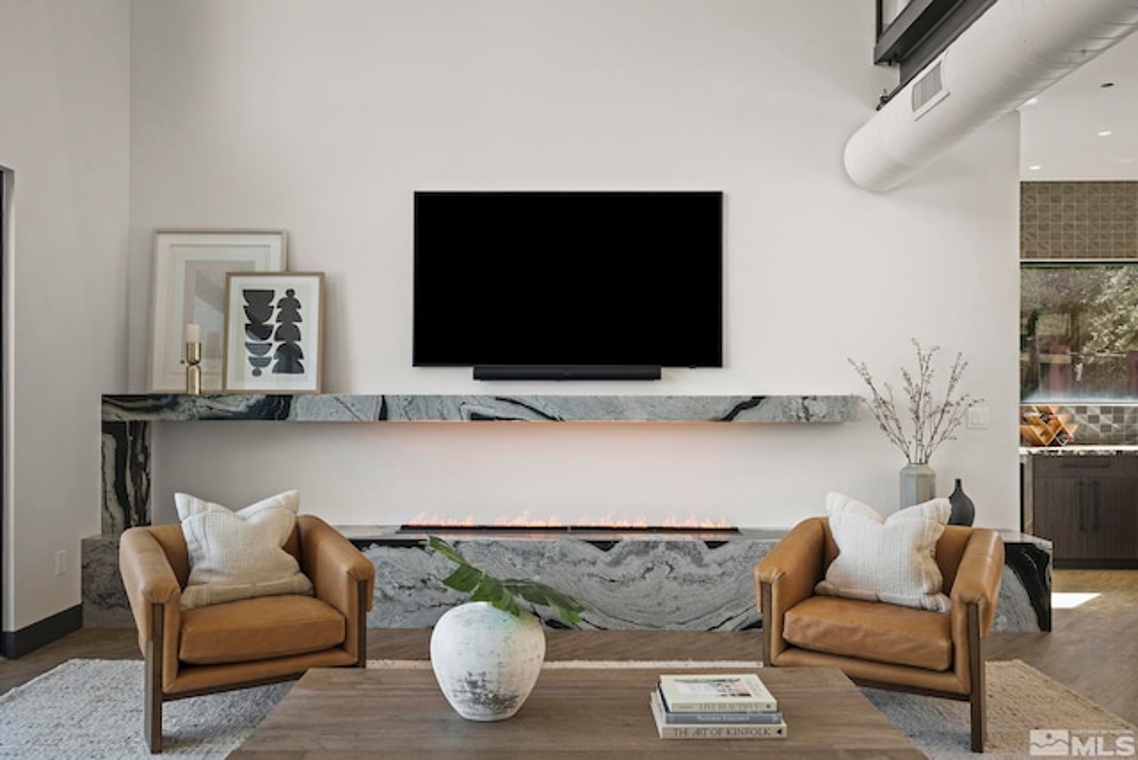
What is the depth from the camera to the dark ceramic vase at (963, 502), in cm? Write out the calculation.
Edge pixels: (961, 478), (963, 527)
Actual span across the view ≈ 24.4 cm
Span in the image = √((963 - 961)² + (527 - 478)²) = 49 px
Focal length ≈ 960 px
Depth = focal length × actual span / span in the image = 960 × 24.4 / 49 = 478.0 cm
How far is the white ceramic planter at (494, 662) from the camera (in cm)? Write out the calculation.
Edge pixels: (486, 602), (486, 722)
Actual span across the view ≈ 30.2 cm
Span in the image = 722 - 602 = 120 px
Depth = focal length × actual span / span in the image = 960 × 30.2 / 120 = 241.6 cm
